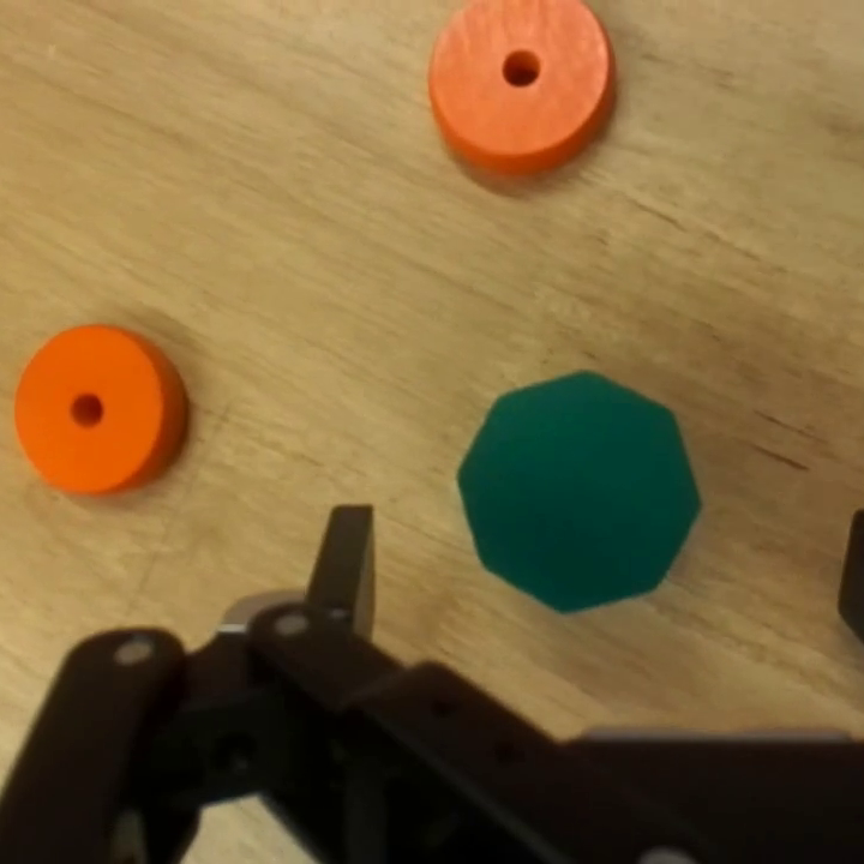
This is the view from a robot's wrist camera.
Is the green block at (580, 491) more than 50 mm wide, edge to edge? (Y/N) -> N.
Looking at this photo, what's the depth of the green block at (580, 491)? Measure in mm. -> Somewhere near 139 mm.
